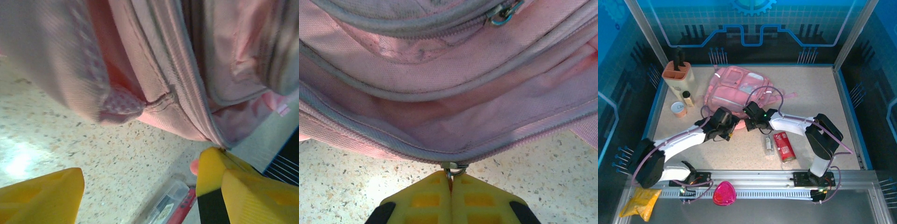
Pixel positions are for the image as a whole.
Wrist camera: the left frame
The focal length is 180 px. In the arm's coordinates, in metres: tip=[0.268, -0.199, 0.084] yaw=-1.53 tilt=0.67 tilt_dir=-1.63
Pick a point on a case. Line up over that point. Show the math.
Case: pixel (163, 207)
Where the gripper would land: (94, 116)
Offset right in the image ≈ 0.062 m
Offset up in the image ≈ -0.157 m
Image right, in the arm's axes = (cos(yaw), sin(yaw)) = (cos(-1.53), sin(-1.53)) = (0.041, -0.999)
Image up, in the arm's axes = (-sin(yaw), cos(yaw)) = (0.999, 0.041)
Move = offset right * image right + offset up * image up = 0.062 * (0.041, -0.999) + (-0.157) * (0.999, 0.041) = (-0.154, -0.068) m
Target = tip + move = (0.268, -0.199) + (-0.154, -0.068) = (0.114, -0.267) m
Distance to move = sqrt((-0.154)^2 + (-0.068)^2) = 0.168 m
Lined up before moving (within 0.02 m)? 0.168 >= 0.02, so no
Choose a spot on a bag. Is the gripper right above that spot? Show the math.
Bag: pixel (154, 70)
Where the gripper would land: (94, 116)
Offset right in the image ≈ 0.007 m
Offset up in the image ≈ 0.054 m
Image right, in the arm's axes = (cos(yaw), sin(yaw)) = (cos(-1.53), sin(-1.53)) = (0.041, -0.999)
Image up, in the arm's axes = (-sin(yaw), cos(yaw)) = (0.999, 0.041)
Move = offset right * image right + offset up * image up = 0.007 * (0.041, -0.999) + 0.054 * (0.999, 0.041) = (0.054, -0.005) m
Target = tip + move = (0.268, -0.199) + (0.054, -0.005) = (0.322, -0.204) m
Distance to move = sqrt(0.054^2 + (-0.005)^2) = 0.054 m
Lined up (within 0.02 m)? 0.054 >= 0.02, so no
